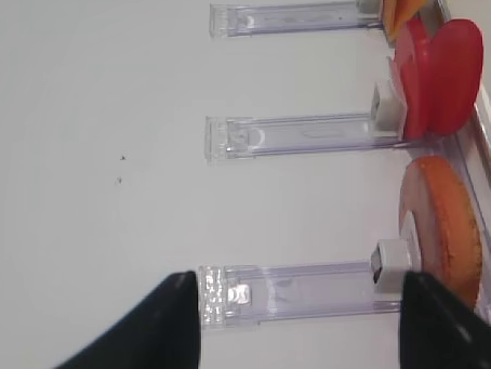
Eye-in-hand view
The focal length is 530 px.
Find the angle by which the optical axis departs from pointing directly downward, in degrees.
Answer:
35°.
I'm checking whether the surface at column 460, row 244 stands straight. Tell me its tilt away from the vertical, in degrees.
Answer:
60°.
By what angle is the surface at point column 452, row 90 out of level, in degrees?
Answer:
71°.
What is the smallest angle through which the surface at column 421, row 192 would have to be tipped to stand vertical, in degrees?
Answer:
4°.
